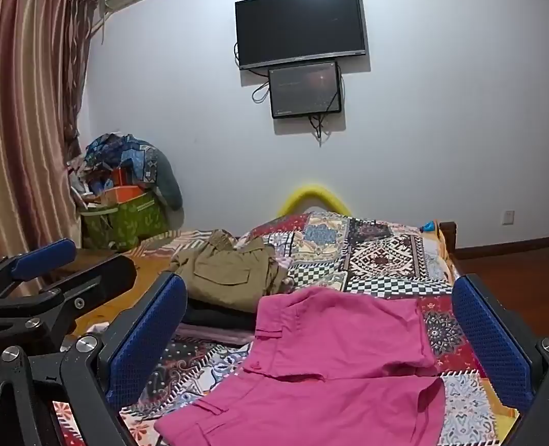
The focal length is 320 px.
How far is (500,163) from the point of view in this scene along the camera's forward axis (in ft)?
4.95

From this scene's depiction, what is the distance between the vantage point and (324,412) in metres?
0.34

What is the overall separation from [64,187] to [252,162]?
1261 mm

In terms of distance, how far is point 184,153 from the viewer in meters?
1.97

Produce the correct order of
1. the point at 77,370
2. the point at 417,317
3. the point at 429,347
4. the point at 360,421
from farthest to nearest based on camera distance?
the point at 417,317
the point at 429,347
the point at 360,421
the point at 77,370

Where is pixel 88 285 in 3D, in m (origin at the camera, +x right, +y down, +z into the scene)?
(-0.083, 0.029, 0.121)

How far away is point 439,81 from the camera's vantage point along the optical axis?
145.8 centimetres

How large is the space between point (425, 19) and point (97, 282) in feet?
6.28

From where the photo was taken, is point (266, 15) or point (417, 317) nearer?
point (417, 317)

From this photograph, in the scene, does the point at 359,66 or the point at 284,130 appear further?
the point at 284,130

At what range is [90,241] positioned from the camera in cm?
179.8

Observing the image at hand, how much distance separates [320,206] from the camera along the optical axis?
6.067 ft

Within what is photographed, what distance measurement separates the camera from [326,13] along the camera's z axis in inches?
56.16

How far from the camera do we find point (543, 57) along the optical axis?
120.1cm

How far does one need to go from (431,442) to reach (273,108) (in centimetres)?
167.7

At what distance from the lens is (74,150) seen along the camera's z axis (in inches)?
76.69

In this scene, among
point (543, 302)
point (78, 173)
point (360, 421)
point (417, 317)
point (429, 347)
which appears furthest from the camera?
point (78, 173)

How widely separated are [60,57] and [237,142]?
1491mm

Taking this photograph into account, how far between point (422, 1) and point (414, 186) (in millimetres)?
1108

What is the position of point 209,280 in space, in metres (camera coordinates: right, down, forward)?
(-0.136, 0.120, 0.640)

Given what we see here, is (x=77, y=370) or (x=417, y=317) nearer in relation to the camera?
(x=77, y=370)

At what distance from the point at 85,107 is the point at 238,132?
52.93 inches

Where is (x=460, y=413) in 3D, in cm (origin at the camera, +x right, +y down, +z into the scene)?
(23.7, 27.1, 31.9)
